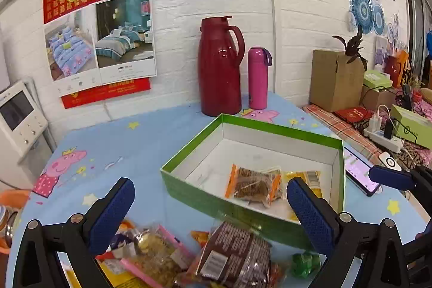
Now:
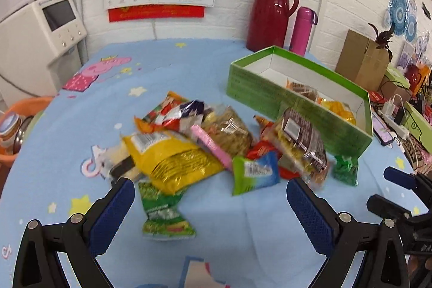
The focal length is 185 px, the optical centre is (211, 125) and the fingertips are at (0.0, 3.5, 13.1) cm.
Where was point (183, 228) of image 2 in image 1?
out of view
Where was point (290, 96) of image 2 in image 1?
[227, 203]
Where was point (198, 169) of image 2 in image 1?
out of view
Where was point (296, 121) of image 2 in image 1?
[224, 249]
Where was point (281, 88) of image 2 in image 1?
[214, 196]
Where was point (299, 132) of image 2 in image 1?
[224, 266]
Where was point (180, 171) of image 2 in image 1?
out of view
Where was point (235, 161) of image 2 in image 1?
out of view
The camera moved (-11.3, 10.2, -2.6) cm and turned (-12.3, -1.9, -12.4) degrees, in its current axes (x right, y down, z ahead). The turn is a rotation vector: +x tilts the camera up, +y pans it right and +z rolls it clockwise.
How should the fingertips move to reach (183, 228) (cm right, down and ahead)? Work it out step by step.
In image 1: out of view, so can't triangulate
Depth by eye ≈ 15.7 cm
Right of the camera ≈ -2.6 cm
Down from the camera ≈ 9.9 cm
From the fingertips = (right, down, depth) − fingertips = (-2.6, 9.9, 15.7) − (0.0, 3.5, 13.1) = (-2.6, 6.4, 2.6) cm
Would the fingertips close on that exact spot? no
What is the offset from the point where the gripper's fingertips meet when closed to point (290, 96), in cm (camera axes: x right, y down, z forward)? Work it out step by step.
In image 1: (227, 203)
Lens distortion: too large to triangulate
Depth by eye ≈ 26.8 cm
Right of the camera ≈ 12.5 cm
Down from the camera ≈ -4.6 cm
From the fingertips = (right, down, depth) − fingertips = (12.5, -4.6, 26.8) − (0.0, 3.5, 13.1) = (12.5, -8.1, 13.7) cm
Would the fingertips close on that exact spot? no
